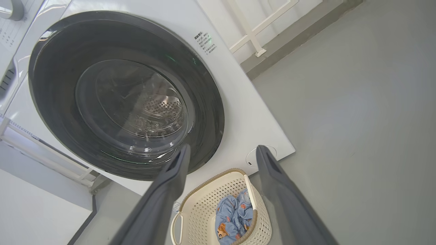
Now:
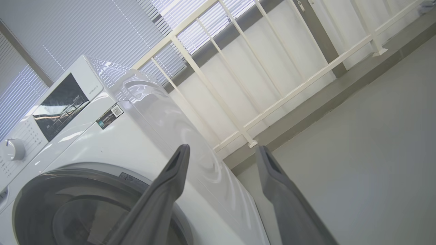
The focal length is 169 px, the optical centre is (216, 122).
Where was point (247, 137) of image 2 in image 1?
[255, 45]
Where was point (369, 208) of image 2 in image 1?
[381, 86]
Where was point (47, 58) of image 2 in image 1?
out of view
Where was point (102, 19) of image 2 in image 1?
out of view
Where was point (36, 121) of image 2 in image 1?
out of view
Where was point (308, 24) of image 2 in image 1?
out of view
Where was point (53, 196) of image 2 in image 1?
[76, 53]
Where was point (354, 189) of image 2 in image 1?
[367, 74]
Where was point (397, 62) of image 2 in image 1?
out of view
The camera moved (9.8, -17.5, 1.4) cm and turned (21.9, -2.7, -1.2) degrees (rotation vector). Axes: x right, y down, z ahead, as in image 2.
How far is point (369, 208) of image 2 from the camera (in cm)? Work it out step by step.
In image 1: (381, 86)
Lens distortion: too large to triangulate
Depth ≈ 50.3 cm
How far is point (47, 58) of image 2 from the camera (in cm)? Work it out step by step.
In image 1: out of view, so can't triangulate
Depth ≈ 116.2 cm
